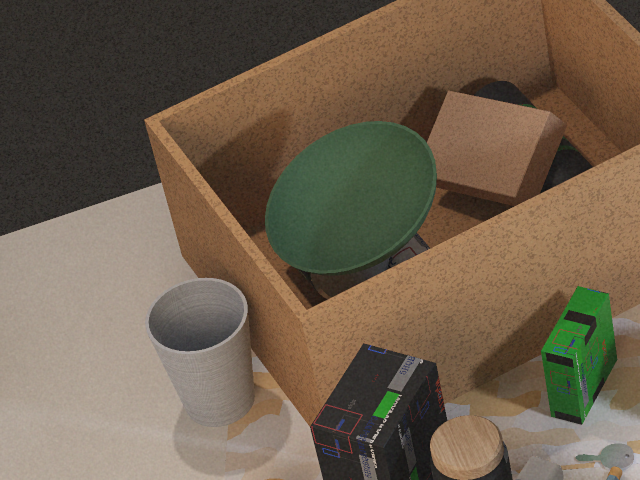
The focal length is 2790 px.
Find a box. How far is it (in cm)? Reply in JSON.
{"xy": [579, 355], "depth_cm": 228.6}
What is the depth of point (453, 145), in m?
2.50
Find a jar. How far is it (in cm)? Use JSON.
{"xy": [469, 451], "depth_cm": 212.7}
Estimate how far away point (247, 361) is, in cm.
236.1
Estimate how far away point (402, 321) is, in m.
2.29
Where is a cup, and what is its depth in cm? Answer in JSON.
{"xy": [205, 348], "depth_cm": 241.5}
